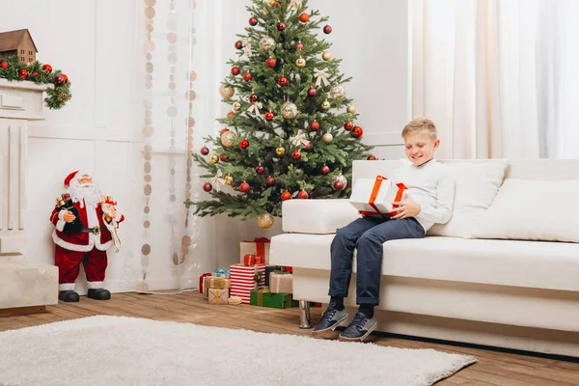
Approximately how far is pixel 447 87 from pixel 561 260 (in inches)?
80.3

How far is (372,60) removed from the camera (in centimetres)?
479

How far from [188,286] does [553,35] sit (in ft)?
8.68

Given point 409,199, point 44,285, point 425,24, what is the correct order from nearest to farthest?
point 409,199 → point 44,285 → point 425,24

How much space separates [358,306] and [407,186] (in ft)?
1.91

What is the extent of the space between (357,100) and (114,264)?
1.92m

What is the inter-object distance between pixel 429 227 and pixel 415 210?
16 cm

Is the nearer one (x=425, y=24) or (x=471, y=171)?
(x=471, y=171)

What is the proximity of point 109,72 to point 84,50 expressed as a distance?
203 millimetres

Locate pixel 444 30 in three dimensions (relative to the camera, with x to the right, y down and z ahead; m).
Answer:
(0.93, -0.97, 4.31)

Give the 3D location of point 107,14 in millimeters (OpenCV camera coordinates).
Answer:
(-1130, -1106, 4477)

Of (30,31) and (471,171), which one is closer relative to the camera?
(471,171)

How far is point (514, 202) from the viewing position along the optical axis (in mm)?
3018

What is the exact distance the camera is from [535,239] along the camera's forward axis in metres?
2.88

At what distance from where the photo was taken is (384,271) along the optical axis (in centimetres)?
288

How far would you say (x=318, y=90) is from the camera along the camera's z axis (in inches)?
170

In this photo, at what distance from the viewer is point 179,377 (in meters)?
2.18

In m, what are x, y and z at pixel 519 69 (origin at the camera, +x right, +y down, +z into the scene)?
(1.25, -0.67, 3.91)

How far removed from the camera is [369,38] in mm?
4805

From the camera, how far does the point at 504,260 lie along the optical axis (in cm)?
257

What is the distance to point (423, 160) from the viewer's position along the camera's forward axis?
10.7ft

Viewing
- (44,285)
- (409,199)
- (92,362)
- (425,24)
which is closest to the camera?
(92,362)

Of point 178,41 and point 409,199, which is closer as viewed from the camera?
point 409,199
